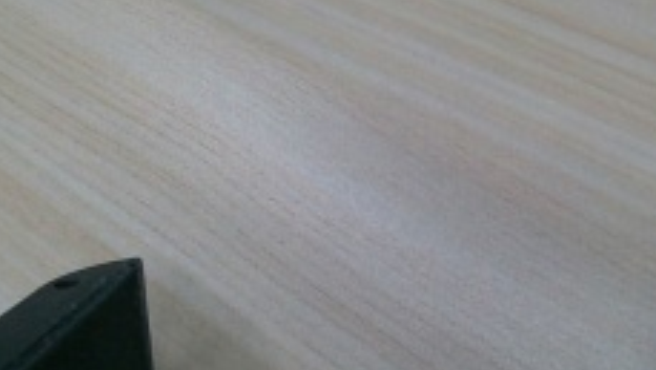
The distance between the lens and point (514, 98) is 4.8in.
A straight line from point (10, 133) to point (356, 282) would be 2.9in long.
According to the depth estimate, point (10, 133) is 5.0in from the camera.
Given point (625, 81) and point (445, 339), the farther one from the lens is point (625, 81).
